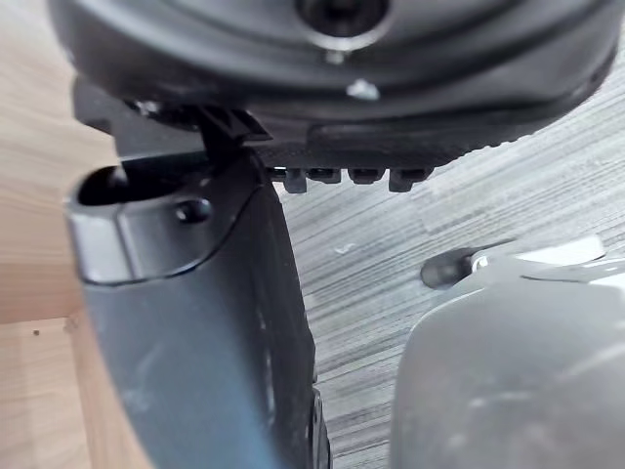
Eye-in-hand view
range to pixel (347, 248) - 65 centimeters
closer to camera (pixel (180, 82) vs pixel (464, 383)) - Pixel (180, 82)
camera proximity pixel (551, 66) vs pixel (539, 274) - Pixel (551, 66)
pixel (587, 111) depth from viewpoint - 50 centimeters
